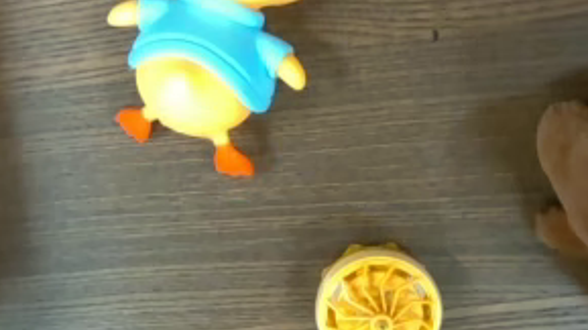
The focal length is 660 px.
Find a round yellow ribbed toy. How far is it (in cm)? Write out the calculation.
Pixel: (379, 298)
Endpoints: (316, 307), (440, 307)
Span in pixels = 440 − 316 = 124 px
True span ≈ 5.0 cm
Depth = focal length × true span / span in pixels = 660 × 5.0 / 124 = 26.6 cm
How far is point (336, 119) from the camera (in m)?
0.284
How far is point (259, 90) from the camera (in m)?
0.250
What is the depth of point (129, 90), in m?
0.288
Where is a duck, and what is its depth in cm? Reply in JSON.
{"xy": [208, 60], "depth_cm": 23.6}
